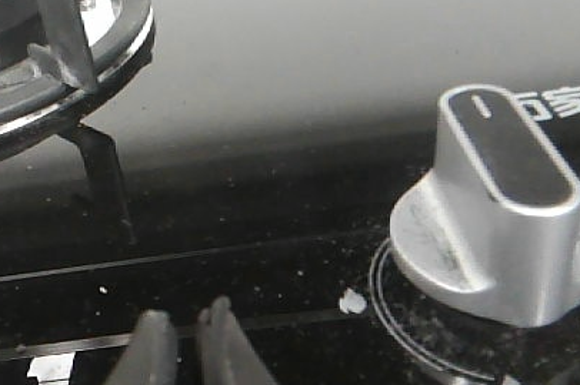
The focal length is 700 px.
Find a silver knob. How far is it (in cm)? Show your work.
Pixel: (497, 237)
Opposite edges: (467, 313), (544, 135)
Size in the image = √((544 - 467)² + (313 - 135)²) = 194 px
Physical size ≈ 3.9 cm
Distance = focal length · physical size / size in the image = 700 · 3.9 / 194 = 14.1 cm
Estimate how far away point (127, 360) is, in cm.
9.5
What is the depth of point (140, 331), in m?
0.10
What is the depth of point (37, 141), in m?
0.25
